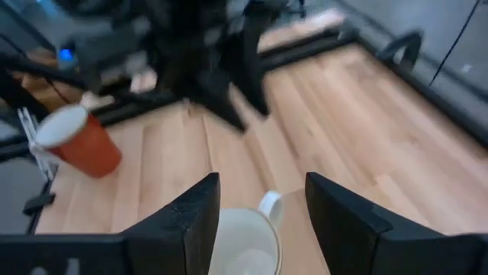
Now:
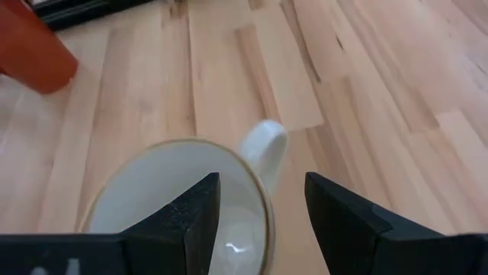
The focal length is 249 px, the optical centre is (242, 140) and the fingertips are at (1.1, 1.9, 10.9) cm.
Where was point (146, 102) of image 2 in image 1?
[179, 181]
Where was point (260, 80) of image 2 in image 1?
[260, 161]
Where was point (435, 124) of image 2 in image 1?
[374, 183]
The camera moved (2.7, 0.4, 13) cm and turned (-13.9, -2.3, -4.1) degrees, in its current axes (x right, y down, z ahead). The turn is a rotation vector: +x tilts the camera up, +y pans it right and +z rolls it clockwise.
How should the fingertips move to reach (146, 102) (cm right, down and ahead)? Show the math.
Match in image 1: (179, 181)
Lens distortion: small
Corrected for the turn = (179, 181) rotated by (13.9, 2.3, 4.1) degrees = (189, 116)
Parallax in x = 189 - 146 = 43 px
Pixels from centre = 189 - 242 = -53 px
Depth = (focal length * move right - pixels from centre * move ahead) / parallax = (249 * 2.7 - (-53) * 13) / 43 = (672.3 - (-689)) / 43 = 1361.3 / 43 = 31.7 cm
Right of the camera = (x - centre x) * depth / focal length = (146 - 242) * 31.7 / 249 = -12.2 cm
Down from the camera = (y - centre y) * depth / focal length = (102 - 140) * 31.7 / 249 = -4.8 cm
From the fingertips = (right, down, depth) - fingertips = (-12.2, -4.8, 31.7) - (1.1, 1.9, 10.9) = (-13.3, -6.7, 20.8) cm
Between the fingers? no
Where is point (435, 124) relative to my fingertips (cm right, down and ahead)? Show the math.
Match in image 1: (374, 183)
Lens distortion: small
Corrected for the turn = (374, 183) rotated by (13.9, 2.3, 4.1) degrees = (383, 132)
Parallax in x = 383 - 435 = -52 px
Pixels from centre = 383 - 242 = 141 px
Depth = (focal length * move right - pixels from centre * move ahead) / parallax = (249 * 2.7 - 141 * 13) / (-52) = (672.3 - 1833) / (-52) = -1160.7 / (-52) = 22.3 cm
Right of the camera ≈ 17.5 cm
Down from the camera ≈ -1.4 cm
From the fingertips = (right, down, depth) - fingertips = (17.5, -1.4, 22.3) - (1.1, 1.9, 10.9) = (16.4, -3.3, 11.4) cm
Between the fingers? no
